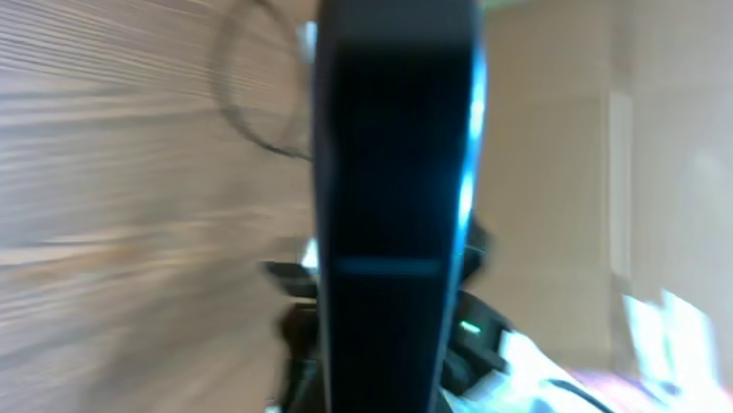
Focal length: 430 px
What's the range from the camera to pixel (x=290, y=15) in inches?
23.5
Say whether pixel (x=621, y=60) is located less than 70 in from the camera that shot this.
yep
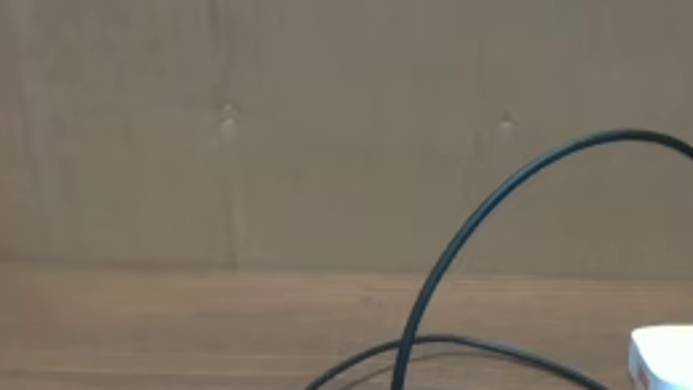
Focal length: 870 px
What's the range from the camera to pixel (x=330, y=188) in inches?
24.2
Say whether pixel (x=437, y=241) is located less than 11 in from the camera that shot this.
nope
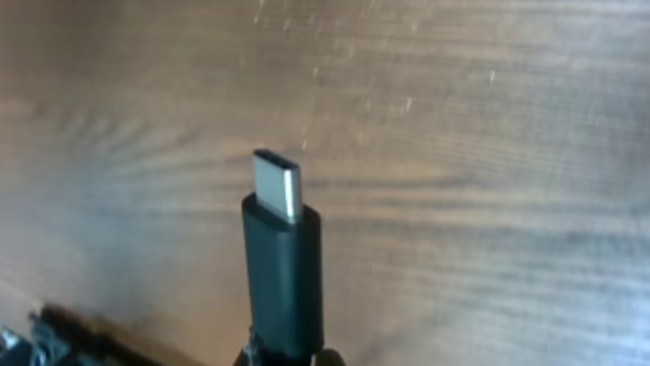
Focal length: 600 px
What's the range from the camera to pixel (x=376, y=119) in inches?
11.5
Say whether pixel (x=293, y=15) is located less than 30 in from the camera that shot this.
yep
